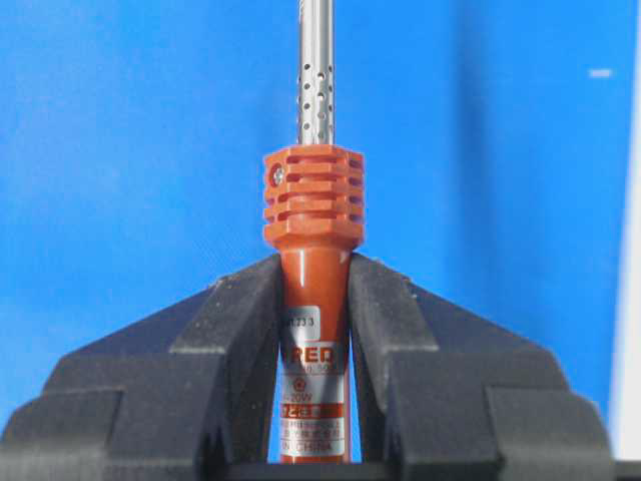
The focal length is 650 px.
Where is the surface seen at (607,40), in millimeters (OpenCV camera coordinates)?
(95, -68, 211)

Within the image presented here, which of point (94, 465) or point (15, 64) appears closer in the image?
point (94, 465)

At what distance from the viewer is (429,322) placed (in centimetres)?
9.7

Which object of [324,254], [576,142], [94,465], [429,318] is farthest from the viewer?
[576,142]

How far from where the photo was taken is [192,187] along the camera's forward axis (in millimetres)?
232

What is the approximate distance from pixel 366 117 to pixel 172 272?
0.284ft

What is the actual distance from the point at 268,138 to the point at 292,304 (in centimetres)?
9.7

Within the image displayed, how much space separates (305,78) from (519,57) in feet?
0.310

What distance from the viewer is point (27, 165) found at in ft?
0.797

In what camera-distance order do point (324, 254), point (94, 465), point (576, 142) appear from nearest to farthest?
point (94, 465), point (324, 254), point (576, 142)

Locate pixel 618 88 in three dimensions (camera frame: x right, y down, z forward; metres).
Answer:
(0.097, -0.052, 0.210)

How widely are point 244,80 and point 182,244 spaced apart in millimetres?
62

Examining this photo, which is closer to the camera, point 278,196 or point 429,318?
point 429,318

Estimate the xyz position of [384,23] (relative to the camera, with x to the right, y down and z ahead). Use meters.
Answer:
(0.023, -0.078, 0.223)

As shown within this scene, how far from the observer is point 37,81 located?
246 mm

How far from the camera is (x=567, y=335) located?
20.6 cm

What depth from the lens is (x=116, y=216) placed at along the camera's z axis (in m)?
0.236

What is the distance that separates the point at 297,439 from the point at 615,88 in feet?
0.501

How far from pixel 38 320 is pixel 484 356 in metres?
0.197

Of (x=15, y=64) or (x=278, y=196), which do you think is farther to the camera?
(x=15, y=64)

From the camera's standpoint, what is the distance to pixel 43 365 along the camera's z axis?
0.234 meters

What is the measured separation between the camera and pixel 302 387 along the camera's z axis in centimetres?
14.4

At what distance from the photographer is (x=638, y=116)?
208 mm
